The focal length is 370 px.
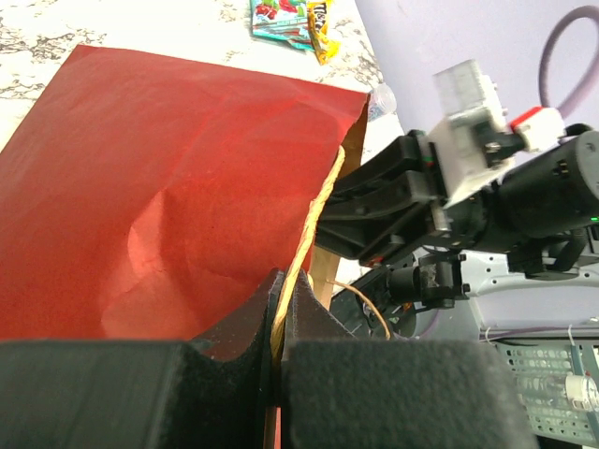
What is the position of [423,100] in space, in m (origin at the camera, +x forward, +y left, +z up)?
(0.825, -0.272, 0.291)

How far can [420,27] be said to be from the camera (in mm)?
785

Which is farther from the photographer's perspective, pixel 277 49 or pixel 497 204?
pixel 277 49

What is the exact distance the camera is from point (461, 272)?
0.55 metres

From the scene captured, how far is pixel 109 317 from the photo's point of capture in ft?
0.51

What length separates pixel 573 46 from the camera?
0.63 metres

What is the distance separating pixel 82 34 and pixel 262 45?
271mm

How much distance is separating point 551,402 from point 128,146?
92.4 cm

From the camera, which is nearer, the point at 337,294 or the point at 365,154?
the point at 337,294

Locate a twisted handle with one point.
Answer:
(314,220)

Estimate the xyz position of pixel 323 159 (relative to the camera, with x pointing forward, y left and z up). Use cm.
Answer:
(17.2, -1.0, 3.3)

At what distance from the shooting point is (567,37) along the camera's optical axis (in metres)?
0.63

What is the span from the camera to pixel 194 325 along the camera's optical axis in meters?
0.15

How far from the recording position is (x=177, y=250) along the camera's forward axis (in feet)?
0.54

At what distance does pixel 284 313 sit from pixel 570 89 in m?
0.79

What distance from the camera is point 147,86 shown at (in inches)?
10.19

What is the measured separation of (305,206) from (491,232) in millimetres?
178
